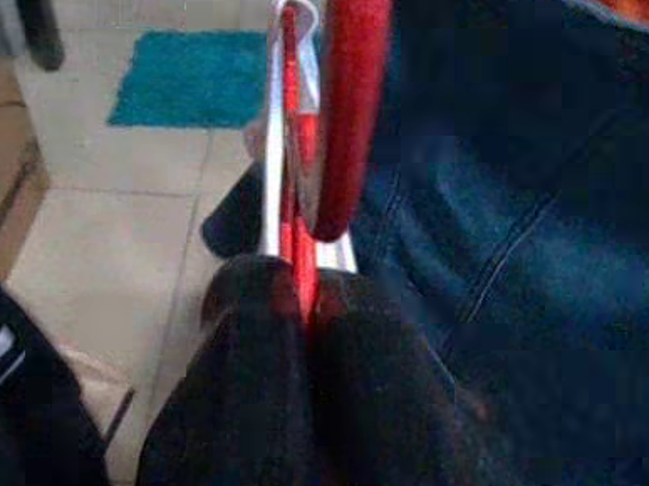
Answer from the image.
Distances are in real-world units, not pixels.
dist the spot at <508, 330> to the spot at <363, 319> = 13 inches
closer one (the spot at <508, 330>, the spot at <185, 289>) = the spot at <508, 330>
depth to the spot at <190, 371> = 3 inches
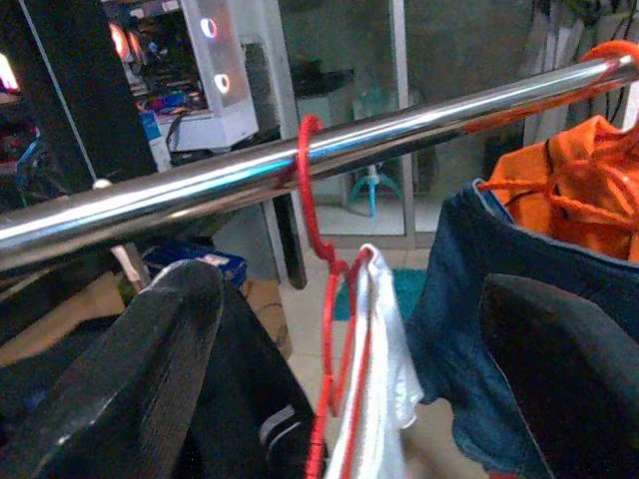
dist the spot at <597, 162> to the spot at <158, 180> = 16 inches
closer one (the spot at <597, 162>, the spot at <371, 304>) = the spot at <371, 304>
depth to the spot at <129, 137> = 34 inches
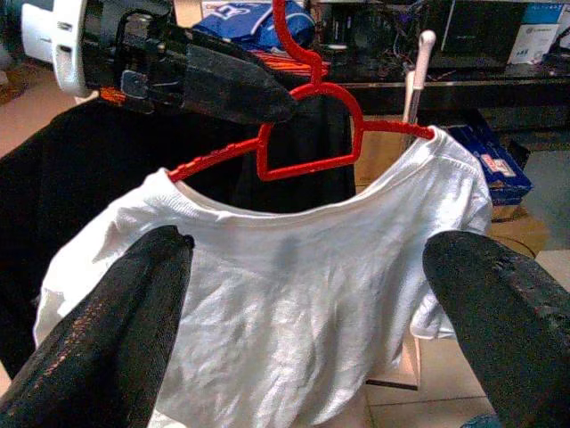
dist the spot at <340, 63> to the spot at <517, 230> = 28 inches
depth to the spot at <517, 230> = 42 inches
